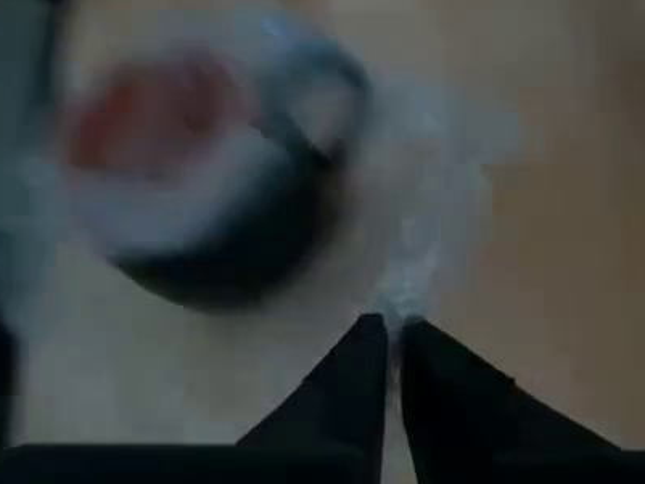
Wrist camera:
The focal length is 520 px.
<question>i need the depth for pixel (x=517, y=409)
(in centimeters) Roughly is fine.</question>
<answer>Roughly 7 centimeters.</answer>
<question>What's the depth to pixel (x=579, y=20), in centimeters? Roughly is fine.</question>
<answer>Roughly 29 centimeters.</answer>
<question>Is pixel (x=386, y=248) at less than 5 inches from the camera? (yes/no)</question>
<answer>No.</answer>
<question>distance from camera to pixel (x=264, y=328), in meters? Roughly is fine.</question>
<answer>Roughly 0.27 meters.</answer>
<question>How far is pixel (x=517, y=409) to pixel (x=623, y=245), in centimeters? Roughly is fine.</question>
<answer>Roughly 21 centimeters.</answer>
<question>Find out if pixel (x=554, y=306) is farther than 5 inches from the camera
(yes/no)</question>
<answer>Yes.</answer>
